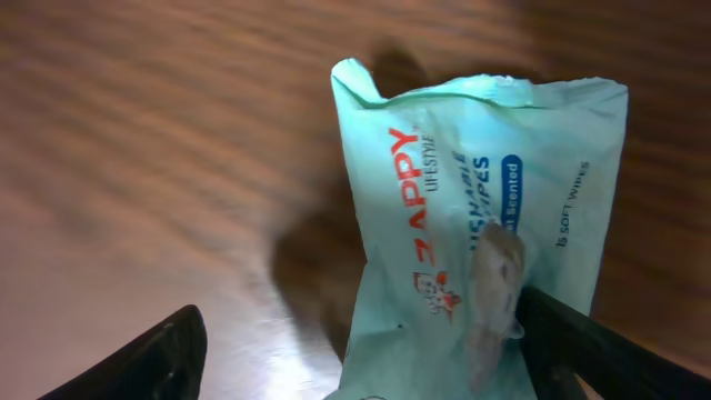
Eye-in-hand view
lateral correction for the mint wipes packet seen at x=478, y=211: right
